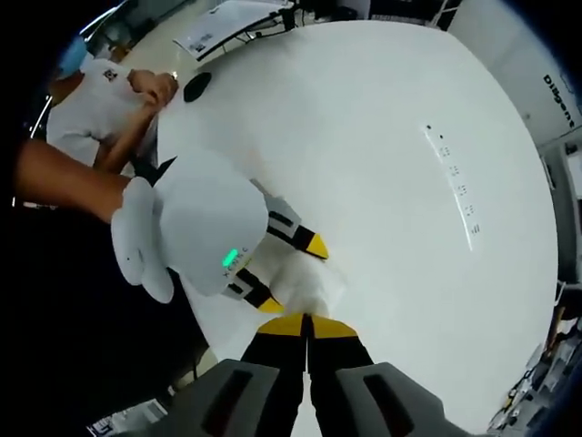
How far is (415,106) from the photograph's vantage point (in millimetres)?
310

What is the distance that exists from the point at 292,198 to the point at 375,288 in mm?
210

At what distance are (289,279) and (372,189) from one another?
0.214m

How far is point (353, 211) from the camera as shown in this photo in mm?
311

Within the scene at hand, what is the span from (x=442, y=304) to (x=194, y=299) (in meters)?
0.501

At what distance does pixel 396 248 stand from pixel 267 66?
0.500 m

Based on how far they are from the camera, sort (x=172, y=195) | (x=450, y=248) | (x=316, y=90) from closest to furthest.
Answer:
1. (x=172, y=195)
2. (x=450, y=248)
3. (x=316, y=90)

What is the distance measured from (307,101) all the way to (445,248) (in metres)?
0.398

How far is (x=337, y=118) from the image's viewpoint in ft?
1.064

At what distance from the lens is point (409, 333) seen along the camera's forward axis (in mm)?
284

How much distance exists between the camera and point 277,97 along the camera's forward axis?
0.340 metres

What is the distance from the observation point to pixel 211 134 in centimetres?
34.9

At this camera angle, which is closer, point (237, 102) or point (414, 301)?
point (414, 301)

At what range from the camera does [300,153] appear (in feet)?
1.071

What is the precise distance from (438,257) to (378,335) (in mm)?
185

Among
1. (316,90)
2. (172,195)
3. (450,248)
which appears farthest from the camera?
(316,90)

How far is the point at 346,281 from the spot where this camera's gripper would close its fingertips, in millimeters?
195

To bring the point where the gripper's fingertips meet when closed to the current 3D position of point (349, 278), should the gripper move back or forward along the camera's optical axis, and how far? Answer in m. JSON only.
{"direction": "forward", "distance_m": 0.177}

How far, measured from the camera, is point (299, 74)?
340mm

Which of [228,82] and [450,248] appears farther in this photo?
[228,82]

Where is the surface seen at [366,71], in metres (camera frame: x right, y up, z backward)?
(0.168, 0.368, -0.326)

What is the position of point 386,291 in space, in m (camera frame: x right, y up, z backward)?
(0.158, -0.115, -0.296)

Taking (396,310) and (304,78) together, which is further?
(304,78)

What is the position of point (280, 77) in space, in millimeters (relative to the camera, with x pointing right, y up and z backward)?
(-36, 338, -344)

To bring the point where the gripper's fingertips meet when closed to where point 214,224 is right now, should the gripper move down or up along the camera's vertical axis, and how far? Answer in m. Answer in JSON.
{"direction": "up", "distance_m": 0.056}

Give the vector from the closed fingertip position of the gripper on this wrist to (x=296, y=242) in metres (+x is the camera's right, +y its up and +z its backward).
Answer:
(-0.011, 0.037, -0.080)

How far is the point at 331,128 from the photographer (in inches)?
12.76
